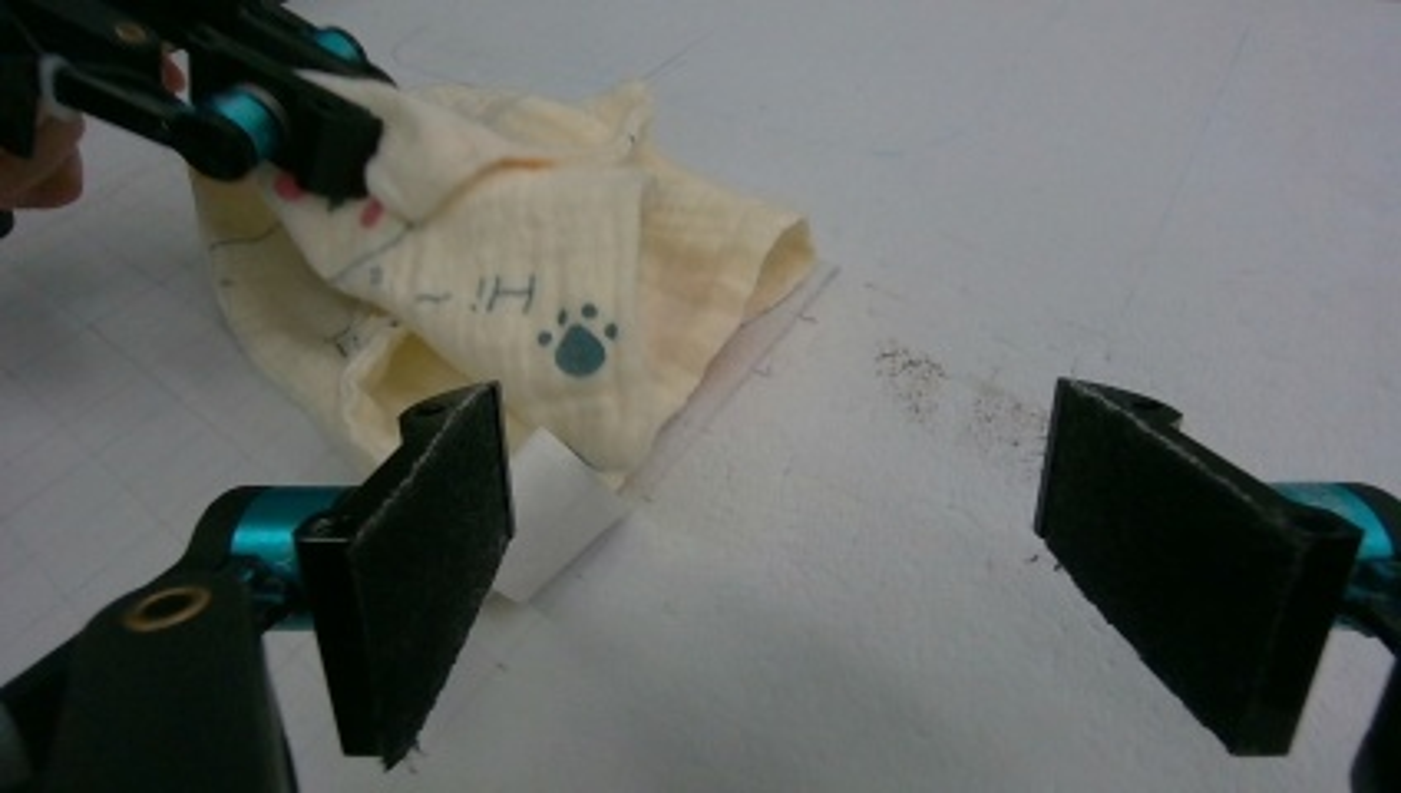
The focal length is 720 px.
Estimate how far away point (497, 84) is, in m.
0.318
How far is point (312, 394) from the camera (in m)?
0.200
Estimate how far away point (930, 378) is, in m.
0.185
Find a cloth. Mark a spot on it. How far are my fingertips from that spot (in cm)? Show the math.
Where the fingertips would meet: pixel (756, 437), depth ≈ 11.2 cm
Cloth: pixel (543, 265), depth ≈ 15.2 cm
Forward = object depth - fingertip depth = 15.2 - 11.2 = 4.0 cm
Right of the fingertips ≈ -4.2 cm
Down from the fingertips ≈ -3.4 cm
Total distance = √(forward² + right² + down²) = √(4.0² + (-4.2)² + (-3.4)²) = 6.7 cm
